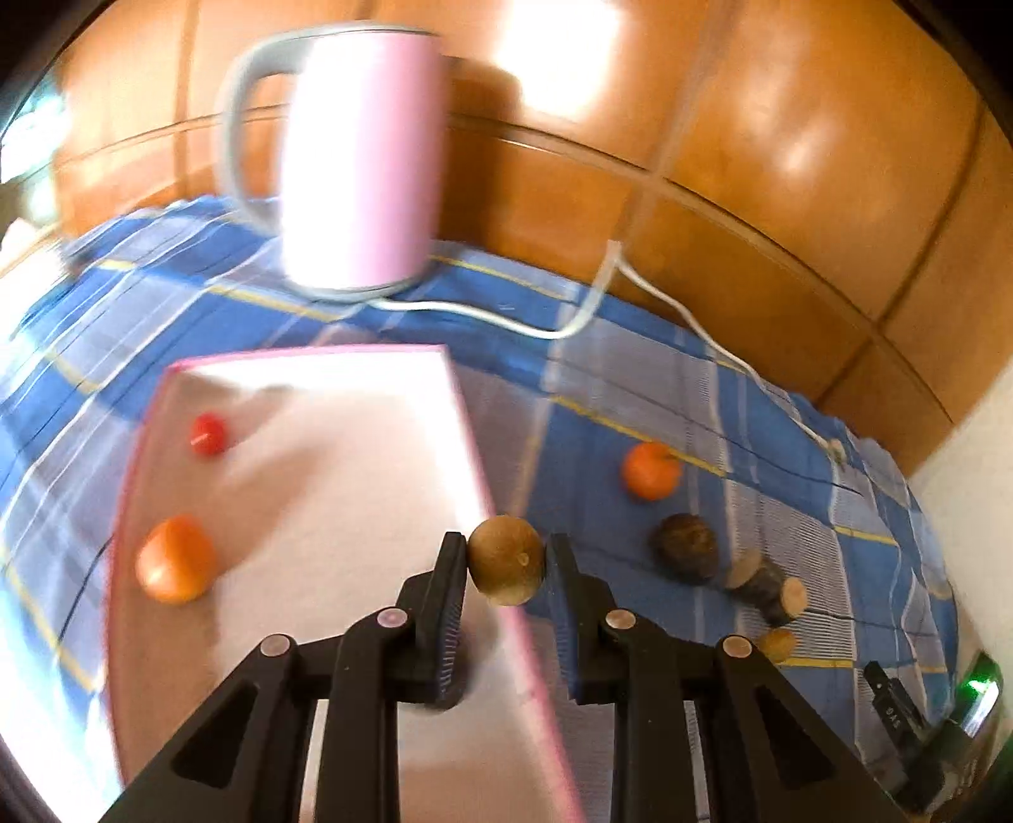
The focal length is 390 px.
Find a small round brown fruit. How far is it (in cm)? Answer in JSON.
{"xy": [506, 561], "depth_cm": 10.9}
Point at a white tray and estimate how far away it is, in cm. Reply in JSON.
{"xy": [354, 456], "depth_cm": 21.2}
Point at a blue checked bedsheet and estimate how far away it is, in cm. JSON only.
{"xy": [569, 393], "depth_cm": 29.9}
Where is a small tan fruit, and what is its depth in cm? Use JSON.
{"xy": [777, 644], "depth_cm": 18.6}
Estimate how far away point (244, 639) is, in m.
0.133
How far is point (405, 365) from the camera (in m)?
0.243
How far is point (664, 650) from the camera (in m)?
0.063
